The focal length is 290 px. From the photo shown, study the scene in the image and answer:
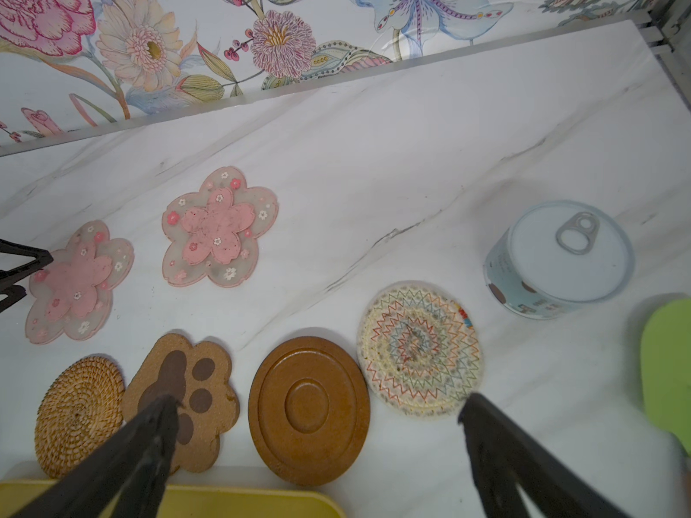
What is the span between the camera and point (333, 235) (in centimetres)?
31.4

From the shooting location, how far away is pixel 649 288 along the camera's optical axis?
0.264 metres

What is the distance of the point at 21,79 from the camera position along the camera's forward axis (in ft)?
1.250

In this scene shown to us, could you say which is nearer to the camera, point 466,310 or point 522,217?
point 522,217

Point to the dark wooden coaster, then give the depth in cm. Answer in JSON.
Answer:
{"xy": [307, 404], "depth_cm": 26.2}

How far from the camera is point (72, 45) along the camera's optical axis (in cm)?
35.0

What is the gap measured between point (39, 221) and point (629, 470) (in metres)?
0.694

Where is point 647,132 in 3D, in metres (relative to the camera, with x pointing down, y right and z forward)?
(-0.115, 0.288, 0.306)

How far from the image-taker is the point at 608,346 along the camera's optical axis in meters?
0.255

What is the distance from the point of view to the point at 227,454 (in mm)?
261

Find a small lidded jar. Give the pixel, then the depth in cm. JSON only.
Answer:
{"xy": [559, 260], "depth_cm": 22.1}

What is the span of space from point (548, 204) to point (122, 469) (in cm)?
27.8

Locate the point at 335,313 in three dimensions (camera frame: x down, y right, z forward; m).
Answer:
(0.049, -0.011, 0.288)

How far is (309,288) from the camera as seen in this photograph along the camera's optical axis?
0.980ft

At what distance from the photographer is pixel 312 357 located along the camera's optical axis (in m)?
0.269

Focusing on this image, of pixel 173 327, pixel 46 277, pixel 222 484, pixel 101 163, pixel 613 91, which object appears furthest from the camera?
pixel 101 163

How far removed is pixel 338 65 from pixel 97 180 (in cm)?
39.2

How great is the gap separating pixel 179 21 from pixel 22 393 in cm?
46.3

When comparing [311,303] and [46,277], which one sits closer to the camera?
[311,303]
